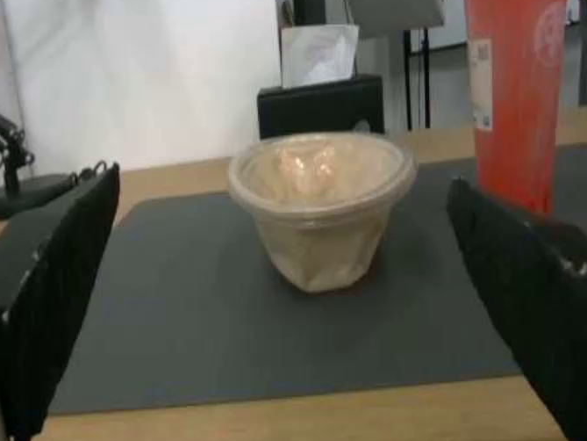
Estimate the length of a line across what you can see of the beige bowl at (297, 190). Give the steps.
Physical size: about 14.4 cm
Edges: (235, 158), (382, 234)
Size in the image = sqrt((382 - 235)^2 + (234 - 158)^2) = 165 px
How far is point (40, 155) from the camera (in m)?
0.894
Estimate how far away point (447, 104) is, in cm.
279.0
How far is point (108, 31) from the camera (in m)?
0.839
